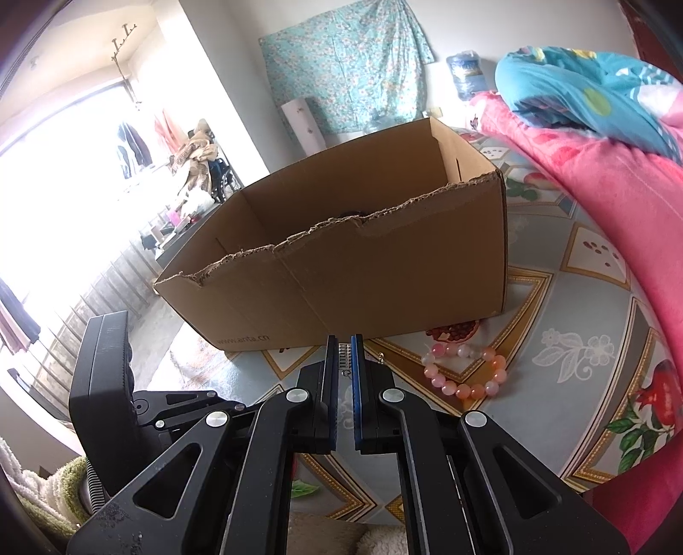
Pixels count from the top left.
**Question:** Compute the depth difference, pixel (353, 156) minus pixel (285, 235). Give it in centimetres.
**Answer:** roughly -9.0cm

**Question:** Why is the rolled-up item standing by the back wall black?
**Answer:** It isn't black; the roll by the back wall is whitish.

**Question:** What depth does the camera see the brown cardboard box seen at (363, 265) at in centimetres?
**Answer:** roughly 15.4cm

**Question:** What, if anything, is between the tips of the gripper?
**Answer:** A small, silvery ridged object

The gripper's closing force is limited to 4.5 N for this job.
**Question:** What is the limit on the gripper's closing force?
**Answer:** 4.5 N

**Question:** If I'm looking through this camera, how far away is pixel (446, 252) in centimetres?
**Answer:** roughly 14.0cm

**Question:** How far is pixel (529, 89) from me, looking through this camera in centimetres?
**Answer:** roughly 26.1cm

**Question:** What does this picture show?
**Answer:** A black two-jawed gripper reaches over a patterned table covering in a bright room, with an open container, a ring of beads and colourful bedding in view.

